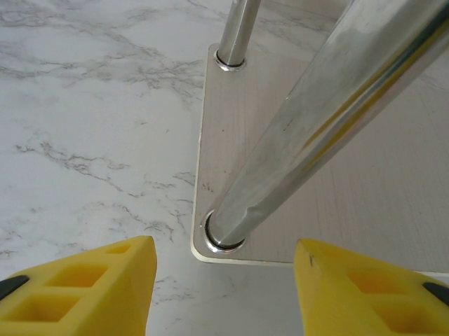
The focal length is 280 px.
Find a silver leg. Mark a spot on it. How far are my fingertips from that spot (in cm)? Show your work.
Where the fingertips would meet: pixel (226, 252), depth ≈ 9.5 cm
Silver leg: pixel (231, 52), depth ≈ 23.9 cm
Forward = object depth - fingertip depth = 23.9 - 9.5 = 14.4 cm
Right of the fingertips ≈ 0.6 cm
Down from the fingertips ≈ -13.0 cm
Total distance = √(forward² + right² + down²) = √(14.4² + 0.6² + (-13.0)²) = 19.4 cm
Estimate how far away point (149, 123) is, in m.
0.28
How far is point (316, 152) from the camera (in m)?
0.07
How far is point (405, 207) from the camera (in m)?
0.22
